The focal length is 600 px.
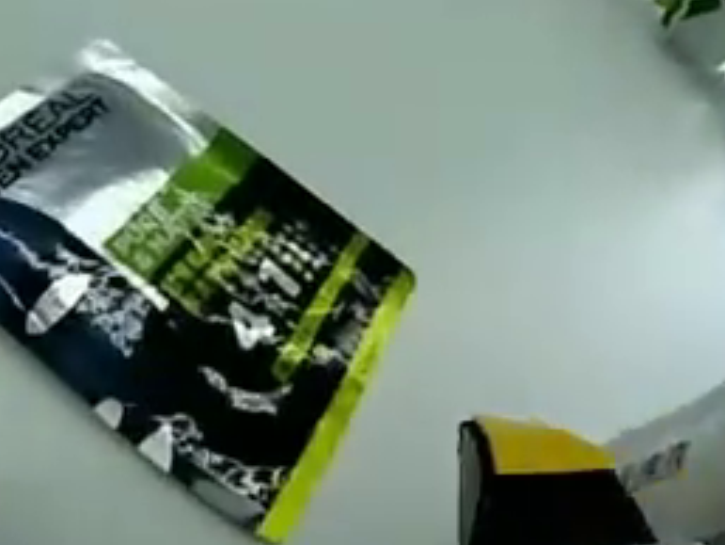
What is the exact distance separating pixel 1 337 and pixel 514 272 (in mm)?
218

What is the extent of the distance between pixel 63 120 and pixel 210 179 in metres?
0.06

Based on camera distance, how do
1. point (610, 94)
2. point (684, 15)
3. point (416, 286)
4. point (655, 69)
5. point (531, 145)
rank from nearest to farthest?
1. point (416, 286)
2. point (531, 145)
3. point (610, 94)
4. point (655, 69)
5. point (684, 15)

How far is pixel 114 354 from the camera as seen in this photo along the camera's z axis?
6.22 inches

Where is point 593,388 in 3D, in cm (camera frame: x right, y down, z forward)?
(11.1, 5.8, 26.7)

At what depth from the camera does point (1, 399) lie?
13.6cm

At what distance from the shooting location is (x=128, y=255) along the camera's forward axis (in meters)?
0.17

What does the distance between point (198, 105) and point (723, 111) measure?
2.809 ft

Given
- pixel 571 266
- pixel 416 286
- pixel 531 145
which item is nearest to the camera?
pixel 416 286

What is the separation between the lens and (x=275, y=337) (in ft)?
0.62

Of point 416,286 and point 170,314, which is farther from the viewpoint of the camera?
point 416,286

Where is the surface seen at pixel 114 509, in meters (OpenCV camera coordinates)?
(-0.061, 0.065, 0.140)

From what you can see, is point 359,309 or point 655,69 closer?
point 359,309

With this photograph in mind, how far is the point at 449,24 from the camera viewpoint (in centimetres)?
39.3

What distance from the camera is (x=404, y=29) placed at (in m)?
0.35

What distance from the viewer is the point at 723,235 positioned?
0.48 m

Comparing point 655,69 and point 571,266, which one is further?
point 655,69

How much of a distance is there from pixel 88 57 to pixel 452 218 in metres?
0.17

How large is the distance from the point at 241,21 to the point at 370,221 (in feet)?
0.40

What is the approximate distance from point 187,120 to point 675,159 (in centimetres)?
46.7

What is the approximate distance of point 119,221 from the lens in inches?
7.06

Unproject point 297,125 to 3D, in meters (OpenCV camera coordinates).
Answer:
(-0.028, -0.063, 0.251)

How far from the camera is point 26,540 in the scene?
122 millimetres
